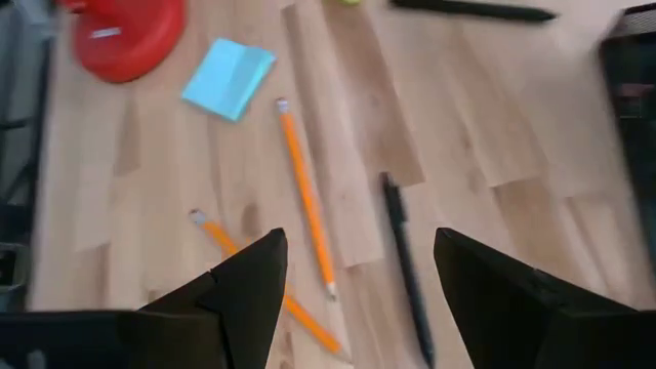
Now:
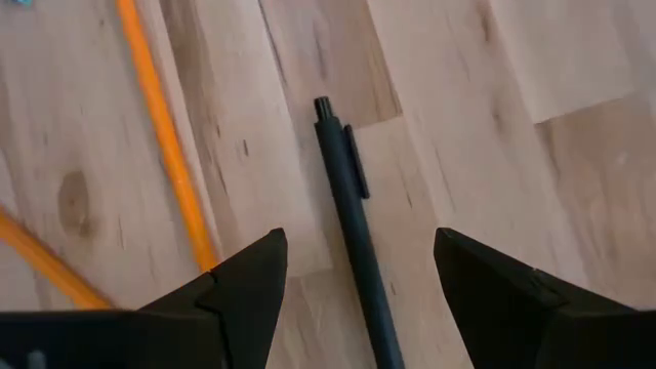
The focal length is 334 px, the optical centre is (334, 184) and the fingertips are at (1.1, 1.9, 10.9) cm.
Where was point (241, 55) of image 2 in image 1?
[342, 148]
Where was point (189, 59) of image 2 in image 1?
[316, 148]
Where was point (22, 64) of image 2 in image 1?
[230, 149]
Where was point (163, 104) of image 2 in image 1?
[303, 168]
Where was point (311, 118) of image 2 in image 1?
[378, 181]
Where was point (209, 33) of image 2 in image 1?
[327, 135]
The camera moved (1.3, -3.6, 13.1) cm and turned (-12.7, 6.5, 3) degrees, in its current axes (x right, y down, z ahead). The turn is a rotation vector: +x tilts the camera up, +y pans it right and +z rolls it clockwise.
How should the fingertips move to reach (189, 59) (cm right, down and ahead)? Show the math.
Match in image 1: (316, 148)
Lens distortion: small
Corrected for the turn = (316, 148) rotated by (12.7, -6.5, -3) degrees = (272, 71)
Parallax in x = 272 - 189 = 83 px
Pixels from centre = 272 - 334 = -62 px
Depth = (focal length * move right - pixels from centre * move ahead) / parallax = (334 * 1.3 - (-62) * 13.1) / 83 = (434.2 - (-812.2)) / 83 = 1246.4 / 83 = 15.0 cm
Right of the camera = (x - centre x) * depth / focal length = (189 - 334) * 15.0 / 334 = -6.5 cm
Down from the camera = (y - centre y) * depth / focal length = (59 - 184) * 15.0 / 334 = -5.6 cm
Offset = (right, down, depth) - fingertips = (-6.5, -5.6, 15.0) - (1.1, 1.9, 10.9) = (-7.6, -7.5, 4.1) cm
Between the fingers? no
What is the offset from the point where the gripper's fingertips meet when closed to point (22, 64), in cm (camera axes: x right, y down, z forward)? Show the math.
Match in image 1: (230, 149)
Lens distortion: small
Corrected for the turn = (230, 149) rotated by (12.7, -6.5, -3) degrees = (176, 75)
Parallax in x = 176 - 22 = 154 px
Pixels from centre = 176 - 334 = -158 px
Depth = (focal length * move right - pixels from centre * move ahead) / parallax = (334 * 1.3 - (-158) * 13.1) / 154 = (434.2 - (-2069.8)) / 154 = 2504 / 154 = 16.3 cm
Right of the camera ≈ -15.4 cm
Down from the camera ≈ -5.9 cm
Offset = (right, down, depth) - fingertips = (-15.4, -5.9, 16.3) - (1.1, 1.9, 10.9) = (-16.5, -7.8, 5.4) cm
Between the fingers? no
